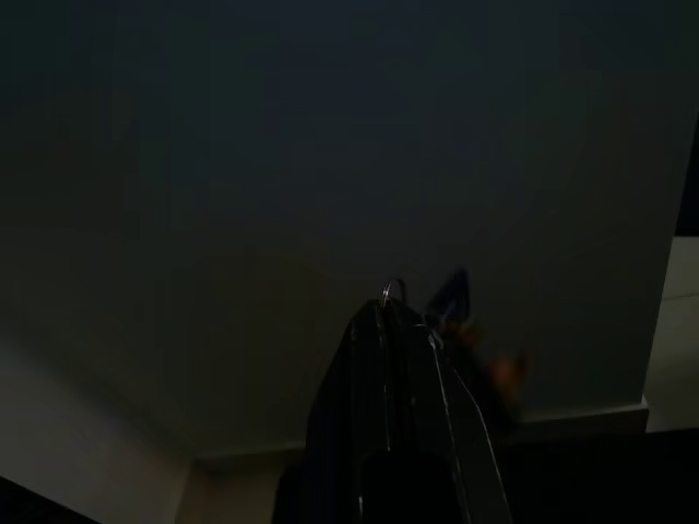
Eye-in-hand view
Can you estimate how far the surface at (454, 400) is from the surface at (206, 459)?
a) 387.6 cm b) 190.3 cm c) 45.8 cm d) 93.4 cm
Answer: d)
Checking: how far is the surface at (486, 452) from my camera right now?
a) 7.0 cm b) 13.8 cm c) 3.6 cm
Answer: a)
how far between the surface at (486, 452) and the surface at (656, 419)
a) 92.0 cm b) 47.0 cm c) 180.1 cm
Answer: a)
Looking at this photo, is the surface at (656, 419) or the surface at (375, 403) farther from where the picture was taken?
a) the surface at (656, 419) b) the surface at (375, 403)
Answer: a)
